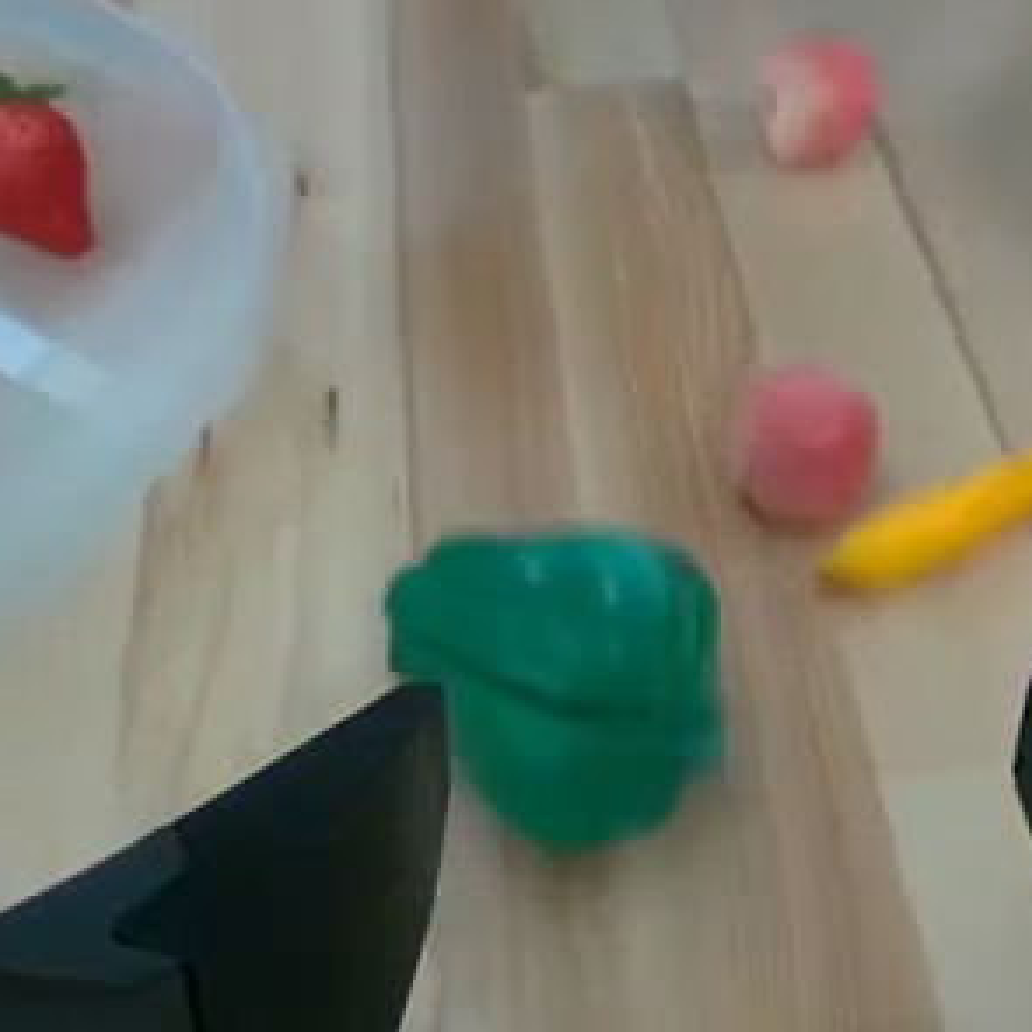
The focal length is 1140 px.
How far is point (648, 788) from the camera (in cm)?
16.9
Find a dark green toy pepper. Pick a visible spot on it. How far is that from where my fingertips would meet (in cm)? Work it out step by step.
Where the fingertips would meet: at (725, 729), depth ≈ 11.0 cm
Dark green toy pepper: at (554, 676), depth ≈ 16.1 cm
Ahead = object depth - fingertip depth = 16.1 - 11.0 = 5.1 cm
Right of the fingertips ≈ -1.9 cm
Down from the fingertips ≈ 0.2 cm
Distance = sqrt(ahead^2 + right^2 + down^2) = sqrt(5.1^2 + (-1.9)^2 + 0.2^2) = 5.4 cm
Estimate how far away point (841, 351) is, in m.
0.247
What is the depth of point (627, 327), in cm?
25.2
